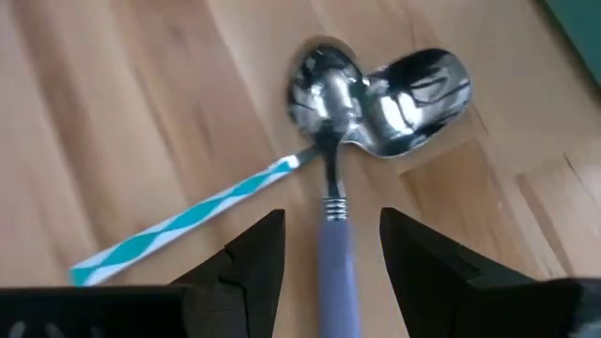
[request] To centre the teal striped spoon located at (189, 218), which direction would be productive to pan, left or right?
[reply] left
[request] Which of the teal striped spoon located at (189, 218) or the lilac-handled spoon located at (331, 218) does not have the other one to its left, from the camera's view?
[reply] the teal striped spoon
